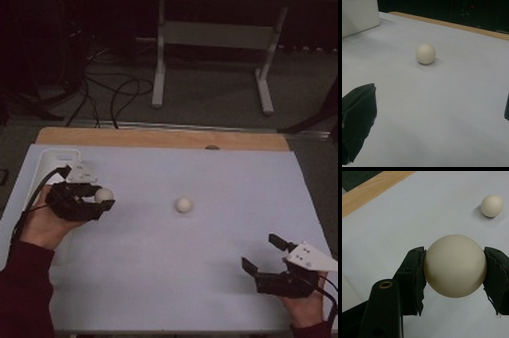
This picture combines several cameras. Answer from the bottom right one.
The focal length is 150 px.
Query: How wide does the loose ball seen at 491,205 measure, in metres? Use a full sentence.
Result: Side to side, the width of the loose ball seen at 491,205 is about 0.040m.
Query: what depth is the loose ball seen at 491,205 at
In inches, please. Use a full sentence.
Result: Measured from the camera, the loose ball seen at 491,205 is 10.4in away.
